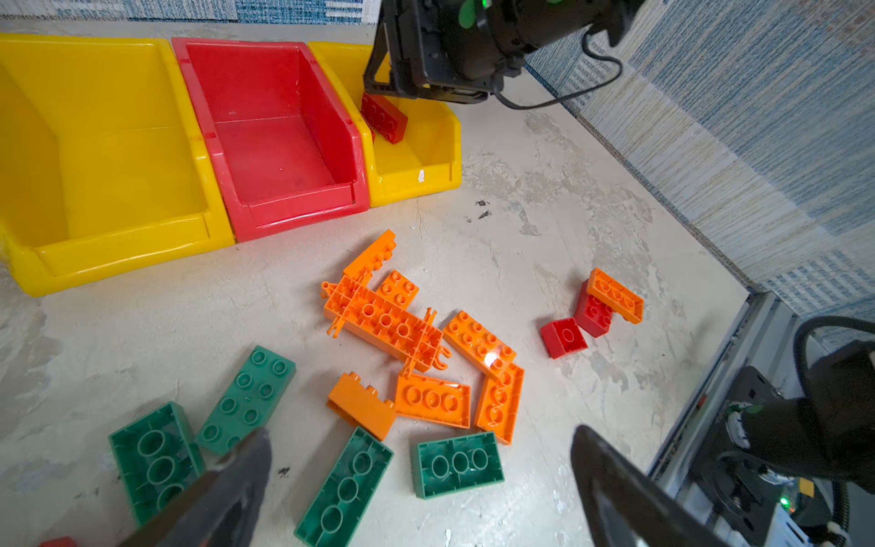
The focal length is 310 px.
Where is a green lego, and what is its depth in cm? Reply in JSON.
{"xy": [156, 452], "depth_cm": 17.9}
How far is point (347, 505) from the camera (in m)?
0.198
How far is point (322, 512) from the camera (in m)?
0.190
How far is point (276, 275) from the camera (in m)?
0.276
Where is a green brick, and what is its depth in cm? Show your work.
Pixel: (329, 523)
Edges: (326, 481), (367, 506)
Size in the image = √((367 - 326)² + (506 - 481)²) = 48 px
Actual size ≈ 3.1 cm
Distance = focal length × actual size / size in the image = 310 × 3.1 / 48 = 20.0 cm
